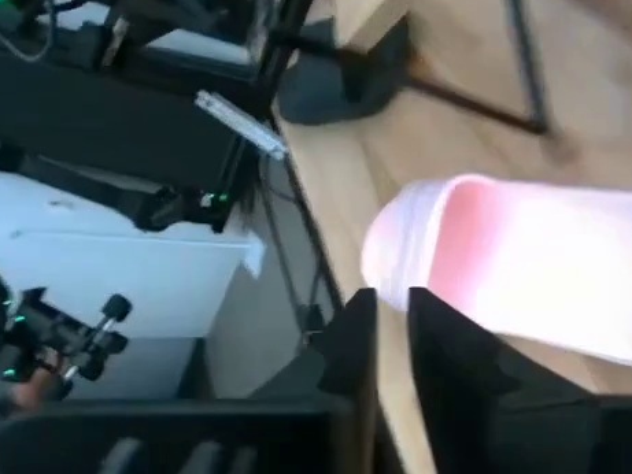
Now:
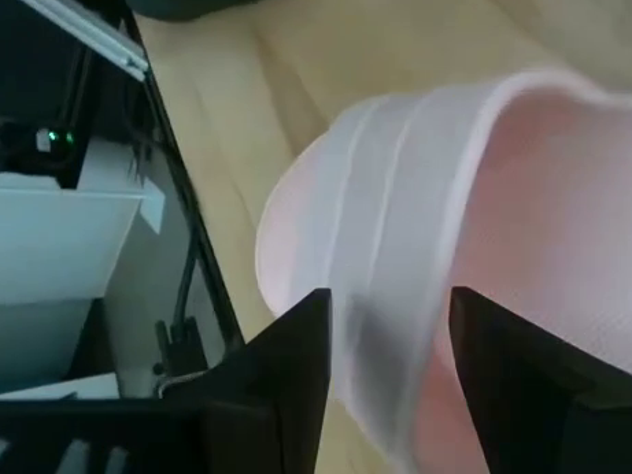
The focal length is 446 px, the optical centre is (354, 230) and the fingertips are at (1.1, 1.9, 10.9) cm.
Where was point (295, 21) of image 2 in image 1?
[383, 131]
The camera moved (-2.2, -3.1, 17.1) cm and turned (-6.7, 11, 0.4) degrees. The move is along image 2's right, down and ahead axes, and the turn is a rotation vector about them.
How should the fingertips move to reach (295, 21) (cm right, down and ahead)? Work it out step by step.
Match in image 1: (383, 131)
Lens distortion: small
With the camera's turn undone = (383, 131) rotated by (6.7, -11, -0.4) degrees = (296, 74)
Disparity in y = 74 - 21 = 53 px
Pixels from centre = 74 - 230 = -156 px
Depth = (focal length * move down - pixels from centre * move ahead) / disparity = (446 * (-3.1) - (-156) * 17.1) / 53 = (-1382.6 - (-2667.6)) / 53 = 1285 / 53 = 24.2 cm
Right of the camera = (x - centre x) * depth / focal length = (295 - 354) * 24.2 / 446 = -3.2 cm
Down from the camera = (y - centre y) * depth / focal length = (21 - 230) * 24.2 / 446 = -11.3 cm
Offset = (right, down, depth) - fingertips = (-3.2, -11.3, 24.2) - (1.1, 1.9, 10.9) = (-4.3, -13.2, 13.3) cm
Would closing now pinch that exact spot? no
